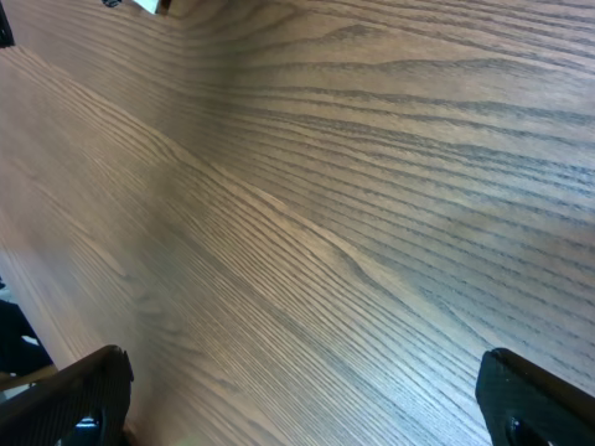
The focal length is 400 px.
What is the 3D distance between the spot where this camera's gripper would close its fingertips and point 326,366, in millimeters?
185

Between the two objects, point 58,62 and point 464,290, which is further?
point 58,62

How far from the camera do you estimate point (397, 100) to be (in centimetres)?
21.5

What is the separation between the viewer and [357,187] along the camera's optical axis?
236 millimetres

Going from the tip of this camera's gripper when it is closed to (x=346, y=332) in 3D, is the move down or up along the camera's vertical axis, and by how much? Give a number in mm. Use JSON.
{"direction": "down", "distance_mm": 35}

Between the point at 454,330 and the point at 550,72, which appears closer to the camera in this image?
the point at 550,72

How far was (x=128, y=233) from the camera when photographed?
42.0 cm

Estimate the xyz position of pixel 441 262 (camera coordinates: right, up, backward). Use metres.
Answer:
(0.076, -0.020, -0.209)

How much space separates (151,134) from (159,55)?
0.227ft

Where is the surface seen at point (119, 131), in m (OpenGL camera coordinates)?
(-0.180, 0.092, -0.407)

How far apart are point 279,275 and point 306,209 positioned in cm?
5.4

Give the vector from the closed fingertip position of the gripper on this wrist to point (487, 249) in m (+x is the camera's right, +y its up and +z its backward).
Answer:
(0.091, 0.021, -0.099)

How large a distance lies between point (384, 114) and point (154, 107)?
232 mm

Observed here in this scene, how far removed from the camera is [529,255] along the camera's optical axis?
0.182 meters

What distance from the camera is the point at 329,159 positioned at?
9.74 inches

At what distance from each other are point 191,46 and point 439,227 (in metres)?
0.241

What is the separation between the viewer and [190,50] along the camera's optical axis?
0.322 m

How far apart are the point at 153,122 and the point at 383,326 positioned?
0.891ft

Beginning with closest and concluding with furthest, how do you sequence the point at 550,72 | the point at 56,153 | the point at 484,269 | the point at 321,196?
the point at 550,72
the point at 484,269
the point at 321,196
the point at 56,153

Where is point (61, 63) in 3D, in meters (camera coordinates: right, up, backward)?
(-0.282, 0.190, -0.480)

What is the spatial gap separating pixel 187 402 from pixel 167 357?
0.046m

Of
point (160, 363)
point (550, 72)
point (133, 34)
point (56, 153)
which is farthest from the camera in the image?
point (56, 153)

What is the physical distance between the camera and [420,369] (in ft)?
0.734

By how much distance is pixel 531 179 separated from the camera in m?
0.178

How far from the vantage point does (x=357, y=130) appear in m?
0.232

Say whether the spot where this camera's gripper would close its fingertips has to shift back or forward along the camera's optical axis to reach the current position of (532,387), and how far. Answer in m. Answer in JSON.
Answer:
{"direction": "back", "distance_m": 0.022}

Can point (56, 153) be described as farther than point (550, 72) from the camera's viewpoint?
Yes
